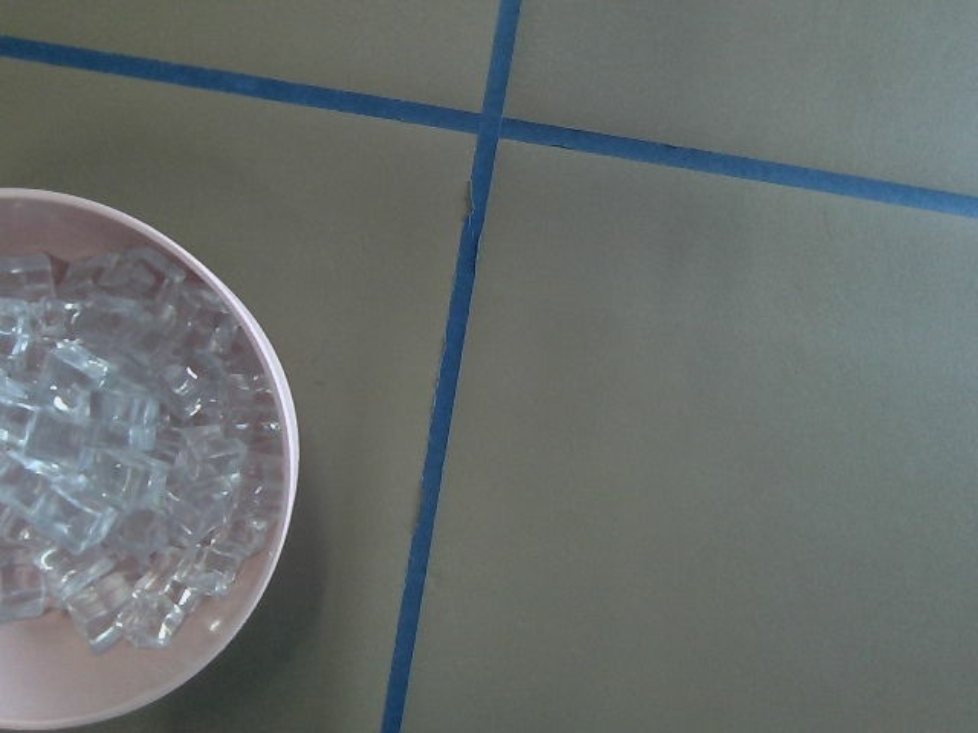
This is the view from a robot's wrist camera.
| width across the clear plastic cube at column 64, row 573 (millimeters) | 18 |
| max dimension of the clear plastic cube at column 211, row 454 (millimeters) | 28 |
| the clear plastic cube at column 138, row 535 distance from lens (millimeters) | 305 |
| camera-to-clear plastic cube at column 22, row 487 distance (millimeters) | 297 |
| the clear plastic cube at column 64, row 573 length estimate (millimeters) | 27 |
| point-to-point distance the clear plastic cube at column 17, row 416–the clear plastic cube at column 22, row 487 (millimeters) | 31 |
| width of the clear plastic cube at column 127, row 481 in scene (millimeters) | 33 |
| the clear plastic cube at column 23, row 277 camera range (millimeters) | 302 |
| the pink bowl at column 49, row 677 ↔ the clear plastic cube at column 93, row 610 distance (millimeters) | 29 |
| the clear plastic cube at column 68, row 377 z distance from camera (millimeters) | 296 |
